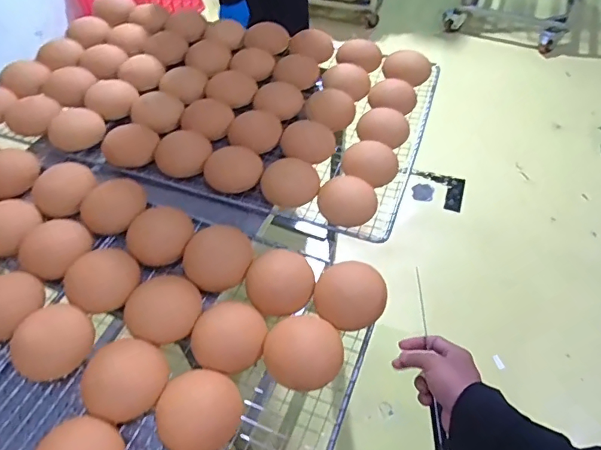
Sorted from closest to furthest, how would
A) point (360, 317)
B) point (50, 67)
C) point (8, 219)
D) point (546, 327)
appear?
point (360, 317) < point (8, 219) < point (50, 67) < point (546, 327)

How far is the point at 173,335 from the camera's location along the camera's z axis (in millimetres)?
634

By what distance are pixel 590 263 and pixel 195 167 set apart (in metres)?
1.645

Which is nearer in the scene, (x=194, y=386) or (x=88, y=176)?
(x=194, y=386)

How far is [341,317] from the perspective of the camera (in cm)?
64.2

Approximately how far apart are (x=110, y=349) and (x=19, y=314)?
0.164m

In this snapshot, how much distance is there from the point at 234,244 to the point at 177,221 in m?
0.100

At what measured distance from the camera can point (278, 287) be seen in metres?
0.655

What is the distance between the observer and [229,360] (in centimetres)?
59.4

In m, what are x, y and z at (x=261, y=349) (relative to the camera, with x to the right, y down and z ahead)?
(-0.052, 0.164, 0.605)

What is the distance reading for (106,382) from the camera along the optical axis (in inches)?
22.73

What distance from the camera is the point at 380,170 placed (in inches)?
32.70

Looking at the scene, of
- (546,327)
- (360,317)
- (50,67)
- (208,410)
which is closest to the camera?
(208,410)

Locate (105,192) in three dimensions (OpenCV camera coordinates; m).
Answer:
(-0.323, -0.053, 0.765)

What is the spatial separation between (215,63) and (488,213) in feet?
4.368

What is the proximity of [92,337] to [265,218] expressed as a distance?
32.1 cm

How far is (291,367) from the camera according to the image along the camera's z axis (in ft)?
1.909

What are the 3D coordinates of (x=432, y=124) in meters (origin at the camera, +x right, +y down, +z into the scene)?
(0.652, -0.499, 2.274)

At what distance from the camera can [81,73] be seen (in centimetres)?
95.3

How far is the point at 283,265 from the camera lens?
0.658 meters

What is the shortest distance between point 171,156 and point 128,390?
1.334 feet

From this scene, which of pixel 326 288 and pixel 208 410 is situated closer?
pixel 208 410

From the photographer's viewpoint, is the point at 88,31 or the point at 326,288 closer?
the point at 326,288
